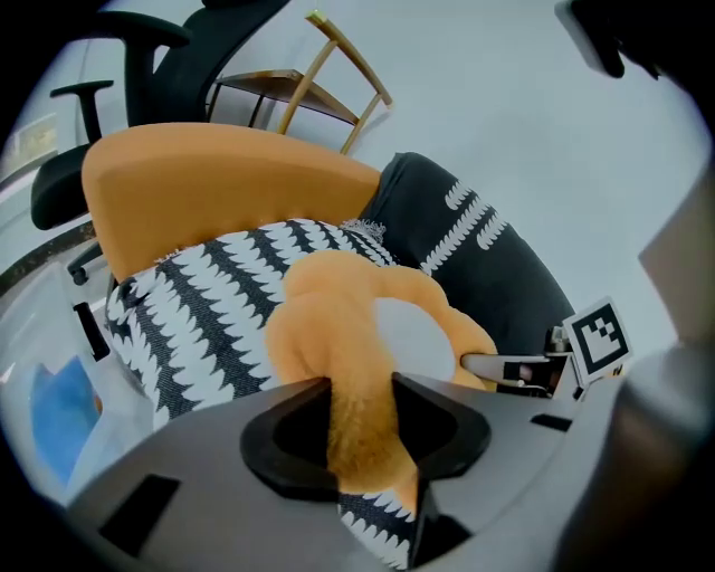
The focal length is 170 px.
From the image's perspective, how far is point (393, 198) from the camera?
430 millimetres

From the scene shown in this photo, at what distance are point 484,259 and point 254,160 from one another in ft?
1.667

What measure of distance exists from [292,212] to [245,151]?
131mm

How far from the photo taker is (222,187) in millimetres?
156

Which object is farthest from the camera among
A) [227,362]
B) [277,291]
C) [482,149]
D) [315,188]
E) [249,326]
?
[482,149]

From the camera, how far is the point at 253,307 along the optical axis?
0.177 m

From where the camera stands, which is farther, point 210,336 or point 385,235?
point 385,235

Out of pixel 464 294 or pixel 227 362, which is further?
pixel 464 294

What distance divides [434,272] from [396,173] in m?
0.290

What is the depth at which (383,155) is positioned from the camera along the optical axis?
48.4 centimetres

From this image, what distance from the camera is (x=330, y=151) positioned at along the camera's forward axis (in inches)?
11.12

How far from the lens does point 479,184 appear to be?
38.2 centimetres

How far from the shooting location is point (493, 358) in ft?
0.484

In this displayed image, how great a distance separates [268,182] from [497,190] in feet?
1.818

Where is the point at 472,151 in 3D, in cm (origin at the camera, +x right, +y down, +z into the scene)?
(31.9, -38.8, 35.4)

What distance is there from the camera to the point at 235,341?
0.476 ft

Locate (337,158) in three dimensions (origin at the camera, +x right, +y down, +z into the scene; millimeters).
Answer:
(-44, -261, 293)

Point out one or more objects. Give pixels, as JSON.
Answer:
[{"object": "black office chair", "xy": [167, 55]}, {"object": "wooden chair", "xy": [302, 83]}]
